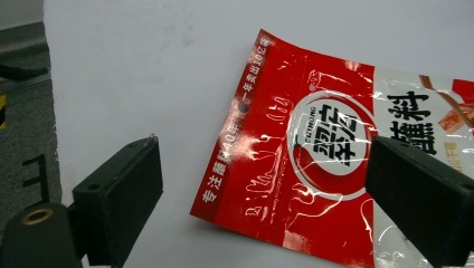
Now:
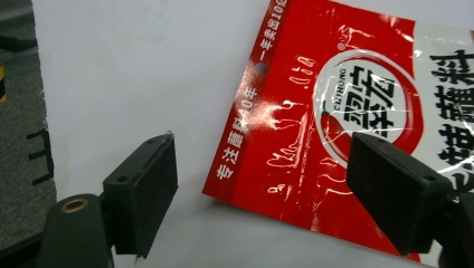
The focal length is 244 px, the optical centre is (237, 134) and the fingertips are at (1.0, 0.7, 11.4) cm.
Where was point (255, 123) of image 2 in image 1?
[236, 154]
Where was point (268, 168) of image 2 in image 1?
[247, 192]
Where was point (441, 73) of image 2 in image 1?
[395, 110]
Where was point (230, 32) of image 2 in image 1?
[218, 75]
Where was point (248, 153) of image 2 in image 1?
[230, 180]
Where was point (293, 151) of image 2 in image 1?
[269, 178]
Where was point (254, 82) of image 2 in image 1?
[236, 119]
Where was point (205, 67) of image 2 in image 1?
[195, 105]
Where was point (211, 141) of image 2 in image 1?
[199, 170]
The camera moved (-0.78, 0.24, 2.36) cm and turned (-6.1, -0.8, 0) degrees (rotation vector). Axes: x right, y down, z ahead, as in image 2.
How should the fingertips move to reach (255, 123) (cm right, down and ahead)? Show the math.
In image 1: (236, 154)
Lens distortion: small
With the camera's turn undone = (236, 154) rotated by (6.1, 0.8, 0) degrees = (239, 128)
Parallax in x = 239 − 255 = -16 px
Pixels from centre = 239 − 237 = 2 px
Depth = (focal length × move right − pixels from centre × move ahead) ÷ parallax = (244 × (-0.78) − 2 × 2.36) ÷ (-16) = (-190.32 − 4.72) ÷ (-16) = -195.04 ÷ (-16) = 12.2 cm
Right of the camera = (x − centre x) × depth ÷ focal length = (255 − 237) × 12.2 ÷ 244 = 0.9 cm
Down from the camera = (y − centre y) × depth ÷ focal length = (123 − 134) × 12.2 ÷ 244 = -0.5 cm
From the fingertips = (right, down, depth) − fingertips = (0.9, -0.5, 12.2) − (1.0, 0.7, 11.4) = (-0.1, -1.2, 0.8) cm
If I closed now, would that point be between the fingertips? maybe
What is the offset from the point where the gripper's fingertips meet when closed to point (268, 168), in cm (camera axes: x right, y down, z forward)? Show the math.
In image 1: (247, 192)
Lens distortion: small
With the camera's turn undone = (247, 192) rotated by (6.1, 0.8, 0) degrees = (250, 165)
Parallax in x = 250 − 268 = -18 px
Pixels from centre = 250 − 237 = 13 px
Depth = (focal length × move right − pixels from centre × move ahead) ÷ parallax = (244 × (-0.78) − 13 × 2.36) ÷ (-18) = (-190.32 − 30.68) ÷ (-18) = -221 ÷ (-18) = 12.3 cm
Right of the camera = (x − centre x) × depth ÷ focal length = (268 − 237) × 12.3 ÷ 244 = 1.6 cm
Down from the camera = (y − centre y) × depth ÷ focal length = (168 − 134) × 12.3 ÷ 244 = 1.7 cm
From the fingertips = (right, down, depth) − fingertips = (1.6, 1.7, 12.3) − (1.0, 0.7, 11.4) = (0.6, 1.0, 0.9) cm
If I closed now, would that point be between the fingertips? maybe
